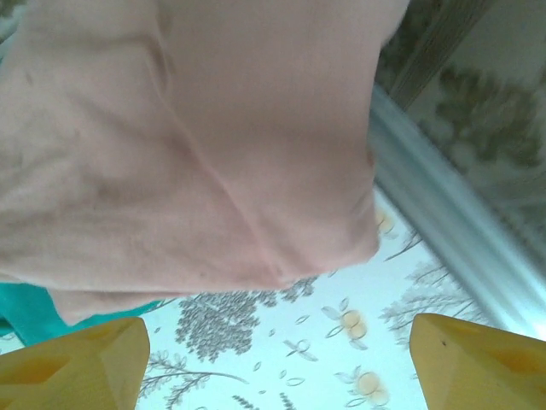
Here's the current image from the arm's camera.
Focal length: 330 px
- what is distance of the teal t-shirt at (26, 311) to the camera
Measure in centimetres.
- 18.3 cm
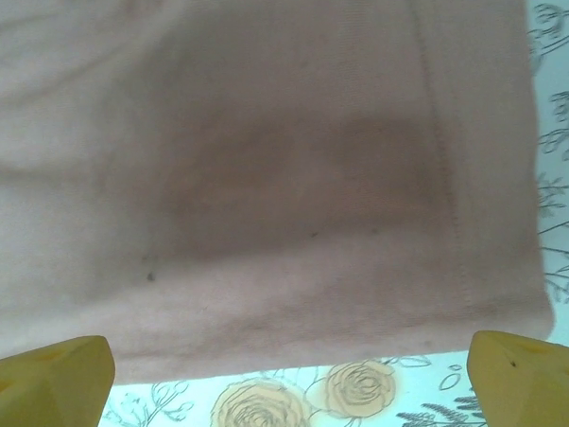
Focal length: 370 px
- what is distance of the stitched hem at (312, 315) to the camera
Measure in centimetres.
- 13.5 cm
